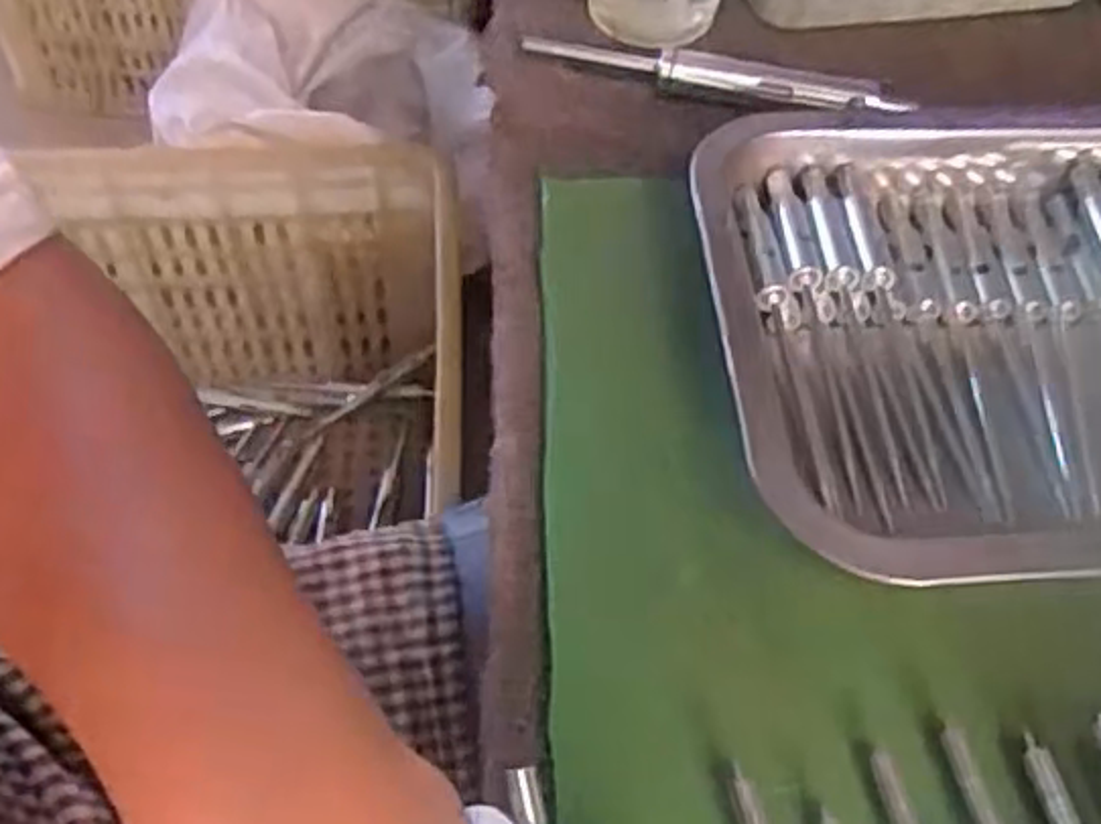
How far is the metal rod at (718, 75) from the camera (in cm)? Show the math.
Edges: (521, 48), (917, 105)
True size ≈ 16.2 cm
Apparent size = √((917 - 521)² + (105 - 48)²) = 400 px
Focal length ≈ 1150 px
Depth = focal length · true size / apparent size = 1150 · 16.2 / 400 = 46.6 cm
